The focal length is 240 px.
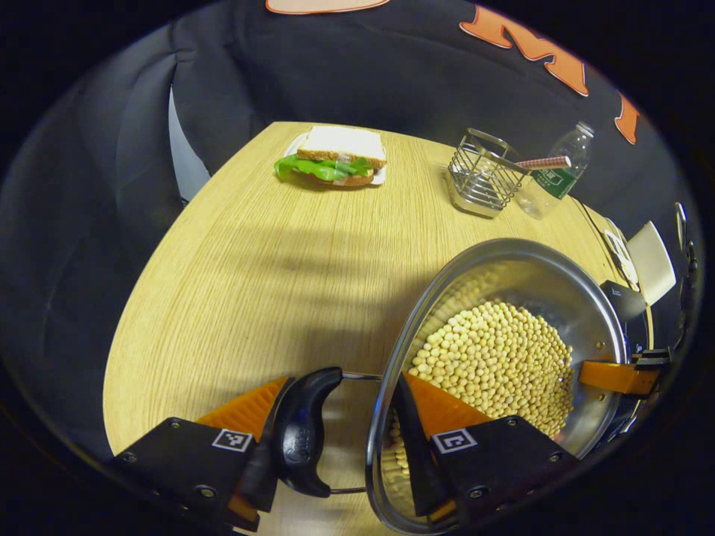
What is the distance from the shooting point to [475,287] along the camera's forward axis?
17.0 cm

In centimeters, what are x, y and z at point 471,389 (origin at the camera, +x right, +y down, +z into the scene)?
(9.0, 10.5, 14.6)

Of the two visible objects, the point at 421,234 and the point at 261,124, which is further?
the point at 261,124

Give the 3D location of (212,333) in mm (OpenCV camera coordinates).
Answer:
(-110, 56, 151)

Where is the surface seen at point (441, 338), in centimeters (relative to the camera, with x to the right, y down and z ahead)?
(6.7, 6.2, 17.2)

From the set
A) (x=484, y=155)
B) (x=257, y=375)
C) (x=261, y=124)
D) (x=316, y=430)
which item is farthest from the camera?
(x=261, y=124)

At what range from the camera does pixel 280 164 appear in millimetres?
239

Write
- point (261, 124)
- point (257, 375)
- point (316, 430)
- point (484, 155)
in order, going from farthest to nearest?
point (261, 124)
point (484, 155)
point (257, 375)
point (316, 430)

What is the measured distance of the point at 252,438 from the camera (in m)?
0.06

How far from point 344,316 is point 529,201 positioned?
36.2cm

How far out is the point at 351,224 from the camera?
0.23 m

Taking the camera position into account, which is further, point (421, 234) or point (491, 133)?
point (491, 133)

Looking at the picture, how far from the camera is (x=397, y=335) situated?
0.579 ft

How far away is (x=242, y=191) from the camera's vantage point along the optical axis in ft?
0.80

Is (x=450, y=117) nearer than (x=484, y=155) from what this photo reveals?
No

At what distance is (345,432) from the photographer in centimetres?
12.7

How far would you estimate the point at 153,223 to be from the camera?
0.38 meters

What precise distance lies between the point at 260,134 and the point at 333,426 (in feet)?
1.57

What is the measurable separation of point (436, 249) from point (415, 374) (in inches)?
5.48

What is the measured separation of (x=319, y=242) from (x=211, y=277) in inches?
4.13

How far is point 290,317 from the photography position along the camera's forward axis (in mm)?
170

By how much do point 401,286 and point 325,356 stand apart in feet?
0.30

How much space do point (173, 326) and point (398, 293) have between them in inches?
7.59
